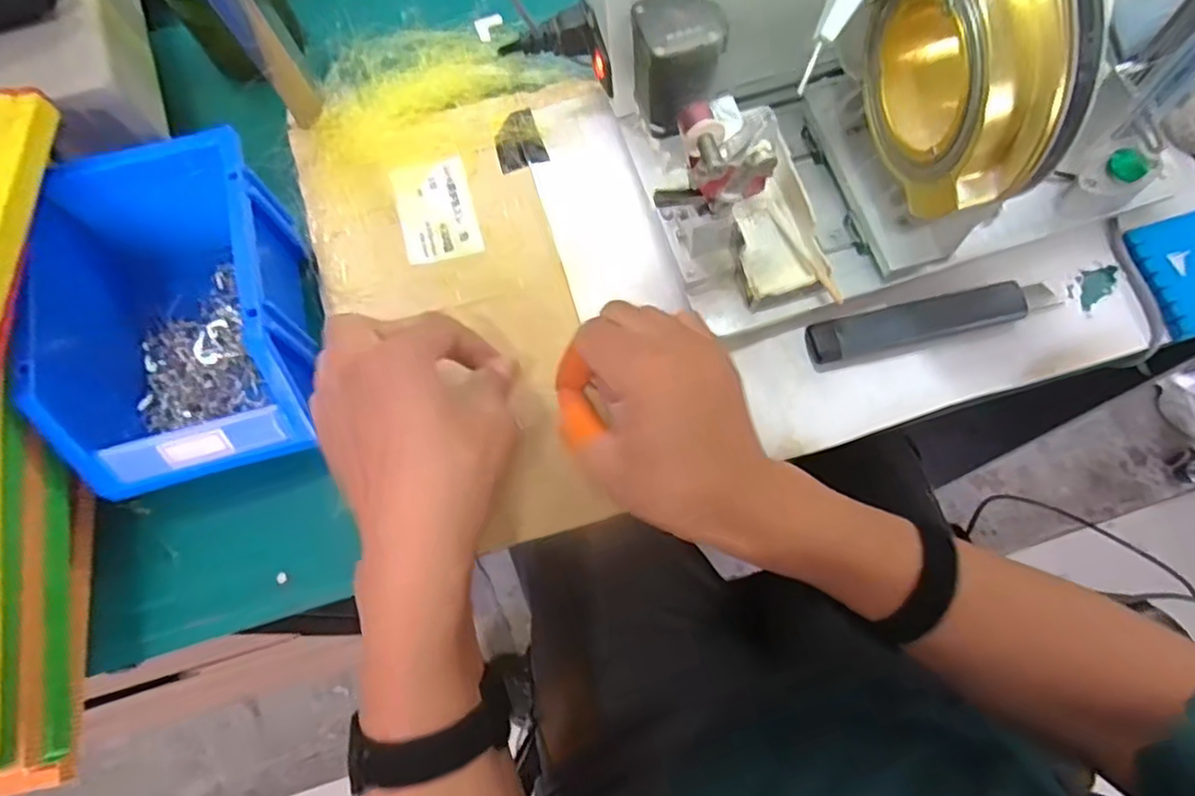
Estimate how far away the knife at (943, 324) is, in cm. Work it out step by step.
Opposite edges: (806, 351), (1051, 291)
True size across the line of sight ~ 16.4 cm
Size in pixels = sqrt((1051 - 806)**2 + (351 - 291)**2) = 252 px
Focal length ~ 630 px
Depth = focal length * true size / size in pixels = 630 * 16.4 / 252 = 41.0 cm
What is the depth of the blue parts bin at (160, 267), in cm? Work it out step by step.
Opposite edges: (160, 141), (158, 491)
True size across the line of sight ~ 20.4 cm
Size in pixels = sqrt((160 - 158)**2 + (491 - 141)**2) = 350 px
Depth = focal length * true size / size in pixels = 630 * 20.4 / 350 = 36.7 cm
